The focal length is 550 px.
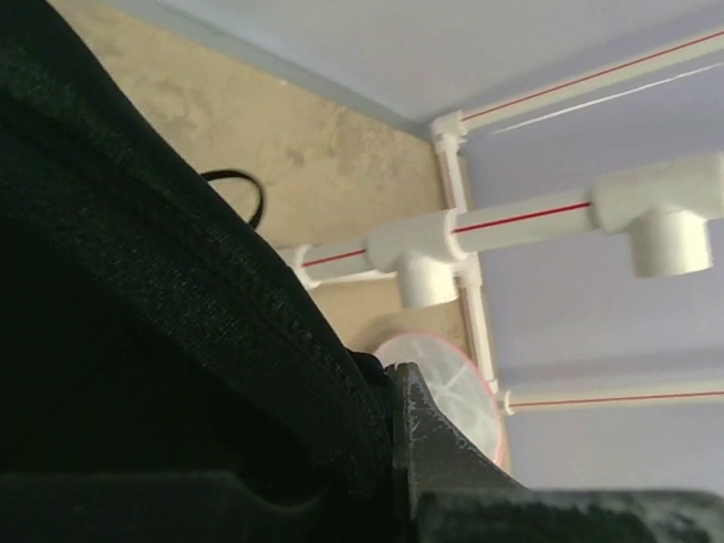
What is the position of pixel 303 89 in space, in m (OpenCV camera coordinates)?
(-0.053, -0.172, 0.531)

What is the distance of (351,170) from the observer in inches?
22.55

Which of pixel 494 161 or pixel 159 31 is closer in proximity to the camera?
pixel 159 31

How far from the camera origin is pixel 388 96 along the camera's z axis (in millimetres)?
647

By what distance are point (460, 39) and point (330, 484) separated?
0.543 meters

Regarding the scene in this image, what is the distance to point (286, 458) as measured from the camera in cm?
8.3

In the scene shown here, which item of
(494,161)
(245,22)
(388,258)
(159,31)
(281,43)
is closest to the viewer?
(388,258)

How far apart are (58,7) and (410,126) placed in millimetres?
434

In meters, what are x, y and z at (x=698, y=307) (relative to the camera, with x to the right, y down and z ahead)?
(0.452, 0.048, 0.693)

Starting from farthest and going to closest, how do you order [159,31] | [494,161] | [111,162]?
[494,161] → [159,31] → [111,162]

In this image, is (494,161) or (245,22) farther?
(494,161)

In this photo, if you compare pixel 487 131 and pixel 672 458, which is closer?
pixel 672 458

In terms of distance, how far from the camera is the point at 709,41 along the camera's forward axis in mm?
547

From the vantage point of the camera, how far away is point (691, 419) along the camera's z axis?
69.8 centimetres

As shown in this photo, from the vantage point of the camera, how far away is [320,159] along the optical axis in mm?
534

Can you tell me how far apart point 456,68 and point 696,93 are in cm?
35.4

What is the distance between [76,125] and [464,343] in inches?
26.68

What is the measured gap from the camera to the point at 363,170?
1.951 feet

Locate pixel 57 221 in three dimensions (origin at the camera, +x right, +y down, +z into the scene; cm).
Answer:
(-4.1, -0.7, 7.8)

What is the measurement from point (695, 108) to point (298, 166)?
1.809 ft

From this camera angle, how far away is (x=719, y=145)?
67.9 centimetres

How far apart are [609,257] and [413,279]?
521mm

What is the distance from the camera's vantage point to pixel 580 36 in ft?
1.882
